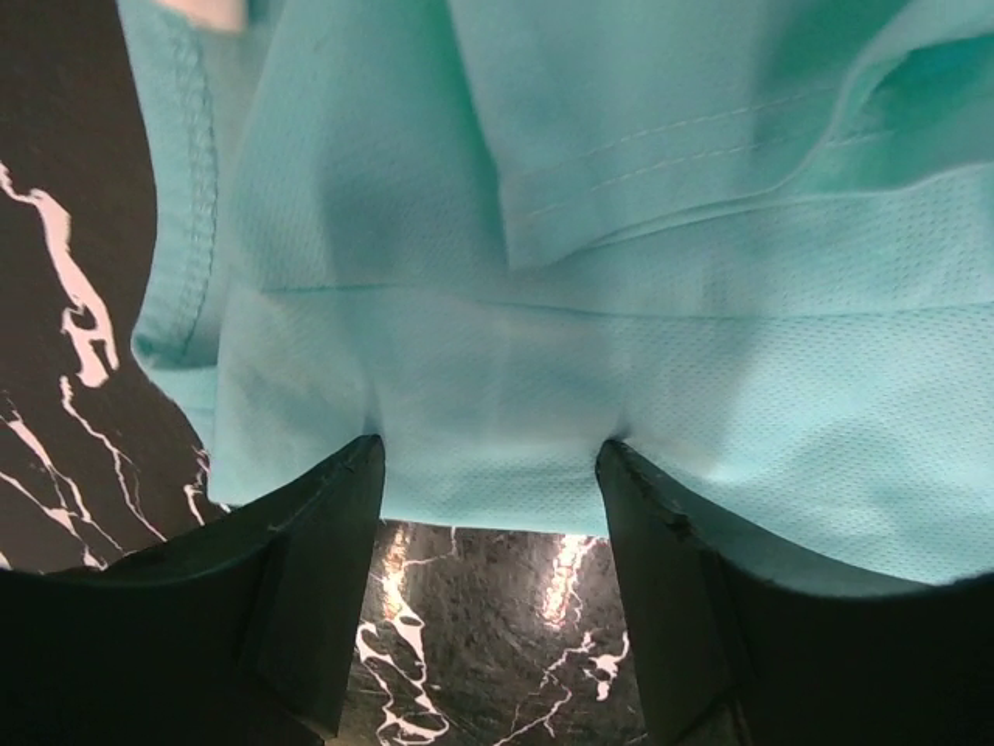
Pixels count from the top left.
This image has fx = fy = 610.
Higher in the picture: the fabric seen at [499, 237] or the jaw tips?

the fabric seen at [499, 237]

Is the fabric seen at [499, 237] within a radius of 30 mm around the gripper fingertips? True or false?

false

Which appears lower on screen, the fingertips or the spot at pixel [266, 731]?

the spot at pixel [266, 731]

